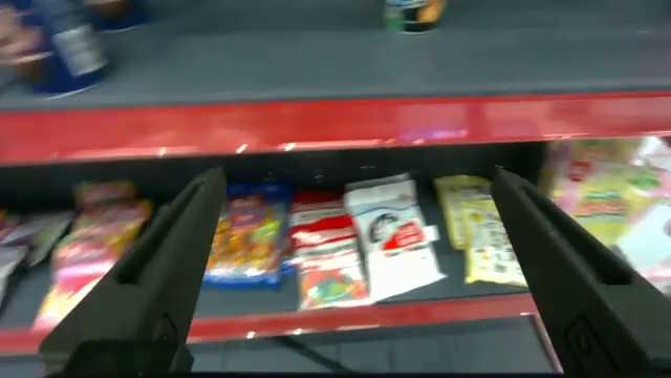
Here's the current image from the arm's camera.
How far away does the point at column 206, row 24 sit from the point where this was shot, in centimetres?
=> Roughly 40.2 centimetres from the viewpoint.
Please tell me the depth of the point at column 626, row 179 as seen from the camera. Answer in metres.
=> Estimated at 0.559 metres.
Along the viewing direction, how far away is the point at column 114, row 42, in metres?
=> About 0.366 metres.
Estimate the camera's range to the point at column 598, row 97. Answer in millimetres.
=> Somewhere near 296 millimetres.
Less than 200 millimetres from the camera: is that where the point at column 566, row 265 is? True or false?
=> true
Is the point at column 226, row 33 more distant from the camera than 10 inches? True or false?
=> true
